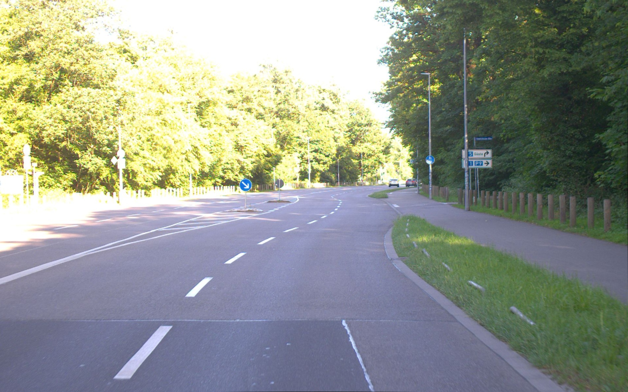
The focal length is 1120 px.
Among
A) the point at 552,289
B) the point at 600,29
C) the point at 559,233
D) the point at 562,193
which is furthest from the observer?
the point at 562,193

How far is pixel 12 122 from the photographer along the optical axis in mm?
59443

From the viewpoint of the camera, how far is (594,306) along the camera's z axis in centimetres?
1178

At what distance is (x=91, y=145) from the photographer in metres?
73.9

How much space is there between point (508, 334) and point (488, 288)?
2934 mm

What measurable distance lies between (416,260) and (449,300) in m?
6.17

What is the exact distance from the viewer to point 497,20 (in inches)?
1297

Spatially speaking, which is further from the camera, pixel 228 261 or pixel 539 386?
pixel 228 261

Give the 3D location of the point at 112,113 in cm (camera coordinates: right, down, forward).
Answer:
(-1209, -471, 6778)

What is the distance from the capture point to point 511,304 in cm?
1241

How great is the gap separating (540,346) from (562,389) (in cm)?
133

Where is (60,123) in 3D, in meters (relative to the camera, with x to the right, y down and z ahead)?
(-15.13, -4.08, 67.26)

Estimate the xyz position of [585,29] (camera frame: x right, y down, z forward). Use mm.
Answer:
(8175, -4832, 33515)

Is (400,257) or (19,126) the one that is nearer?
(400,257)

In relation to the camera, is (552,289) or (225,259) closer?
(552,289)

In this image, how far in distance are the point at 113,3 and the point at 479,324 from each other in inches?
2444

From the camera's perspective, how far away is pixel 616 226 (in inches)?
1043

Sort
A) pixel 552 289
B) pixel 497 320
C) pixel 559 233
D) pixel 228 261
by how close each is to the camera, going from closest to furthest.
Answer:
pixel 497 320
pixel 552 289
pixel 228 261
pixel 559 233

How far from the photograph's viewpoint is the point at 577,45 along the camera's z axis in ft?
116

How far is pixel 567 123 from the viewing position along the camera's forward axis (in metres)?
36.0

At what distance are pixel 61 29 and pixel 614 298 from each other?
2394 inches

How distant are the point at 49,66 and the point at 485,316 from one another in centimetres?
6091

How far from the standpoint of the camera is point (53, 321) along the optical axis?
12.1 metres
